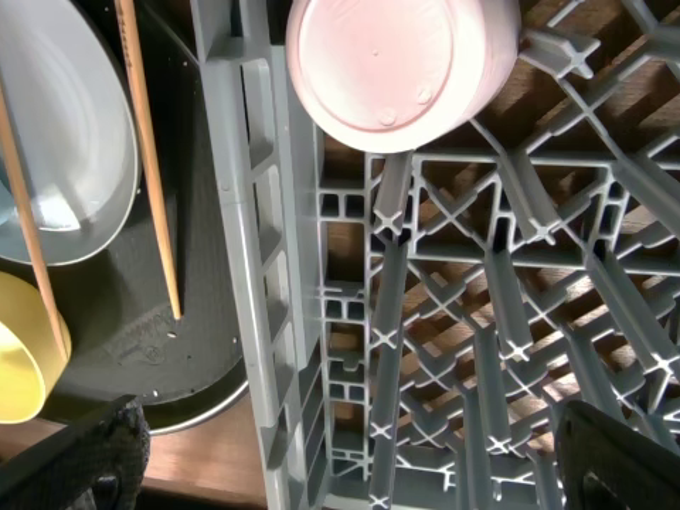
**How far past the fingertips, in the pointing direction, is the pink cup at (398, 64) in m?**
0.065 meters ahead.

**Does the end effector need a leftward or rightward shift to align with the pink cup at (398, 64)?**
It's right for the pink cup at (398, 64).

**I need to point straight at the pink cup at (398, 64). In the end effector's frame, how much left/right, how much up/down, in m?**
Shift 0.015 meters right and 0.066 meters up.

